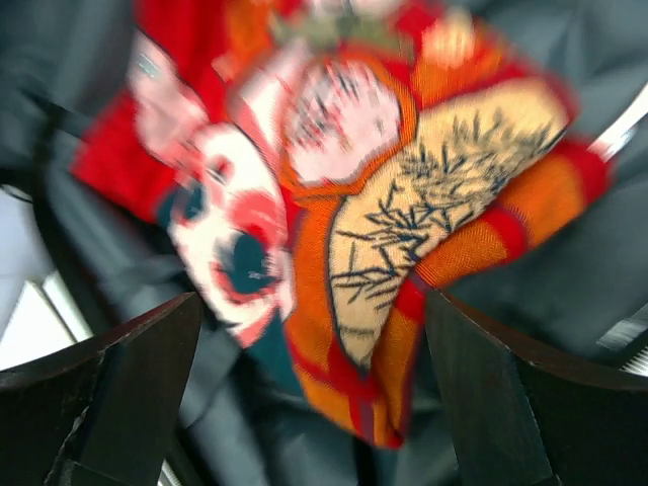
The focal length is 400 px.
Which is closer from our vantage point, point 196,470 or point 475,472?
point 475,472

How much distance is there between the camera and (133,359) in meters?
0.10

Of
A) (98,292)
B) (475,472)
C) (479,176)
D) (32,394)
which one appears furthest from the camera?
(98,292)

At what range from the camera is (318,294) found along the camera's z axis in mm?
224

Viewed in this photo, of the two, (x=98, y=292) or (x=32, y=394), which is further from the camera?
(x=98, y=292)

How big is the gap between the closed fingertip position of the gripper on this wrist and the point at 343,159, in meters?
0.10

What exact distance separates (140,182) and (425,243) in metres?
0.28

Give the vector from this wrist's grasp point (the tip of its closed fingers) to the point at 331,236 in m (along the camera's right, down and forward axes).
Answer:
(0.008, -0.024, 0.070)

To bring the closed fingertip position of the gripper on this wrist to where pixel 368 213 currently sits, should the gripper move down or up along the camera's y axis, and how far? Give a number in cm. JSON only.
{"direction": "up", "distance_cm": 3.6}

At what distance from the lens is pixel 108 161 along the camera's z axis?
35.7 centimetres

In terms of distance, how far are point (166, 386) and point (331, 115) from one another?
16.4 cm

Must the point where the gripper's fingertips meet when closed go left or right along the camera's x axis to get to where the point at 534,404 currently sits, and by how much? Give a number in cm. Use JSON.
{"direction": "right", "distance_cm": 4.3}

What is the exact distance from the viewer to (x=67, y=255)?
0.32 metres

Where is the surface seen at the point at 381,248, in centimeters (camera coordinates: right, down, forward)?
(2.9, 0.1, 20.8)

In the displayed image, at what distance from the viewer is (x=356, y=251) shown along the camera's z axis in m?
0.21

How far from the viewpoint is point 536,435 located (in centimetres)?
7.1

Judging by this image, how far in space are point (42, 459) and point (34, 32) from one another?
0.41 metres

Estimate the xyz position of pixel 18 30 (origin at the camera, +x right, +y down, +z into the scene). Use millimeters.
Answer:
(-264, -185, 341)

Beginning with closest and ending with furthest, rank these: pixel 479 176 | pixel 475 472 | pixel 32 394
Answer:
pixel 32 394, pixel 475 472, pixel 479 176

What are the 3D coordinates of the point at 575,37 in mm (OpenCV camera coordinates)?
(147, -123, 233)

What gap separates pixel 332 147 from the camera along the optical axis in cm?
22.3

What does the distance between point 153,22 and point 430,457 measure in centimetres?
38.2

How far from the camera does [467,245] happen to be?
0.20m

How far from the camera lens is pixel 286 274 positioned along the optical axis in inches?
9.76

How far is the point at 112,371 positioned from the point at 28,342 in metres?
0.61

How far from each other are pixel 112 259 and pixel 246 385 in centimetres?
15.1

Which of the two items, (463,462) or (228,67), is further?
(228,67)
